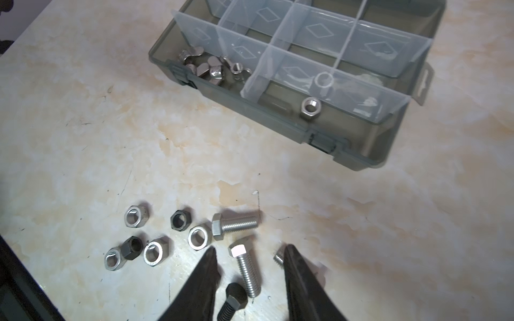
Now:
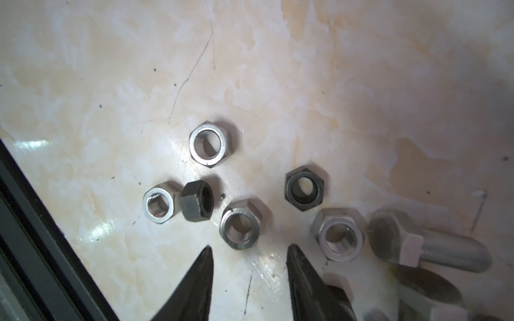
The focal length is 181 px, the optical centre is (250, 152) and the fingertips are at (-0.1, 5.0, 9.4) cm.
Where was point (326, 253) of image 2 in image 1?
[193, 247]
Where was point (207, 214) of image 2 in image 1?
[137, 252]
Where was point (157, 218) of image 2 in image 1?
[112, 266]
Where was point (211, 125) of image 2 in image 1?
[133, 207]
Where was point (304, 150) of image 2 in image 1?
[181, 202]
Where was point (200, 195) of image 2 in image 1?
[130, 242]
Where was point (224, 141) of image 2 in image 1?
[140, 211]
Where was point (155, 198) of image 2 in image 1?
[110, 256]
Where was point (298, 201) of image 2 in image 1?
[177, 227]
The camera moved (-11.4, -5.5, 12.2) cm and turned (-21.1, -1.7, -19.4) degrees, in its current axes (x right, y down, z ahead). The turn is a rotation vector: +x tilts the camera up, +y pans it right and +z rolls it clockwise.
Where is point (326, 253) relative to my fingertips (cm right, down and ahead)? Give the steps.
Same point in image 1: (193, 247)
Lens distortion: small
Without the rotation = (193, 247) rotated by (21.1, 1.7, 19.4) degrees = (189, 153)
Disparity in x = 189 − 326 = -137 px
Pixels from centre = 189 − 250 = -61 px
Depth = (focal length × move right − pixels from centre × move ahead) / disparity = (181 × (-11.4) − (-61) × 12.2) / (-137) = (-2063.4 − (-744.2)) / (-137) = -1319.2 / (-137) = 9.6 cm
Right of the camera ≈ 4.1 cm
Down from the camera ≈ 5.1 cm
From the fingertips = (right, down, depth) − fingertips = (4.1, 5.1, 9.6) − (-0.1, 5.0, 9.4) = (4.2, 0.1, 0.2) cm
Between the fingers? maybe
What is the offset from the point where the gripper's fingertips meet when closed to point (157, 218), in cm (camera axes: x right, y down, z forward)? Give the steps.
Same point in image 1: (112, 266)
Lens distortion: small, but non-square pixels can throw off triangulation
Depth by eye ≈ 11.5 cm
Right of the camera ≈ -5.9 cm
Down from the camera ≈ 3.9 cm
From the fingertips = (right, down, depth) − fingertips = (-5.9, 3.9, 11.5) − (-0.1, 5.0, 9.4) = (-5.8, -1.1, 2.1) cm
Between the fingers? no
